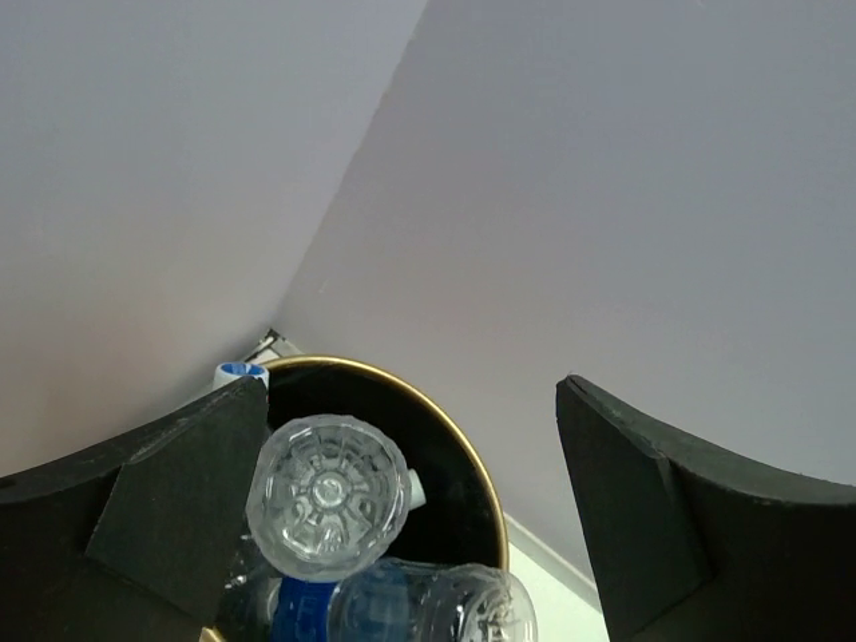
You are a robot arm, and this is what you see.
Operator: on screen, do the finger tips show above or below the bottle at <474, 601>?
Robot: Above.
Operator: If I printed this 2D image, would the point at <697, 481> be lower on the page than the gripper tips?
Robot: Yes.
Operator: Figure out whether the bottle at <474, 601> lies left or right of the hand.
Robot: Right.
